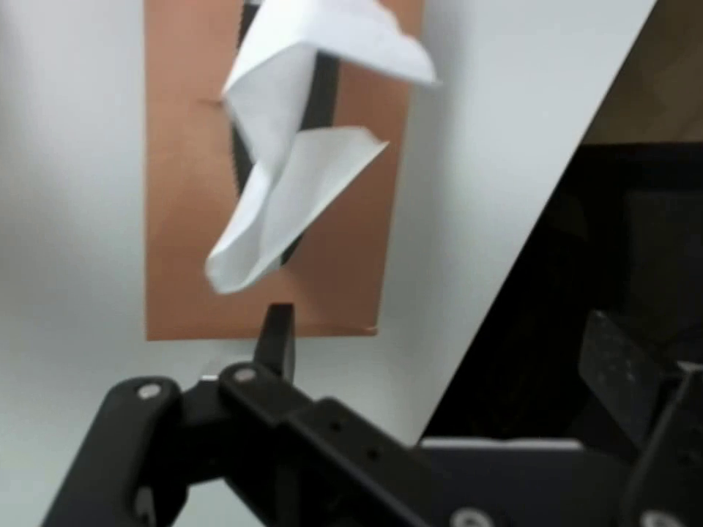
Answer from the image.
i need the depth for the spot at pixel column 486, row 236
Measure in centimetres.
approximately 42 centimetres
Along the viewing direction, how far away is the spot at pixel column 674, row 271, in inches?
approximately 19 inches
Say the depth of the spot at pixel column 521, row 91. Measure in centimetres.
approximately 39 centimetres
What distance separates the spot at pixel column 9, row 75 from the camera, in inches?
approximately 12 inches
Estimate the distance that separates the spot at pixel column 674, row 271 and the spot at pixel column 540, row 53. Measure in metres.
approximately 0.25 metres
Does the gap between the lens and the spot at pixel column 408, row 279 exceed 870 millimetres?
no
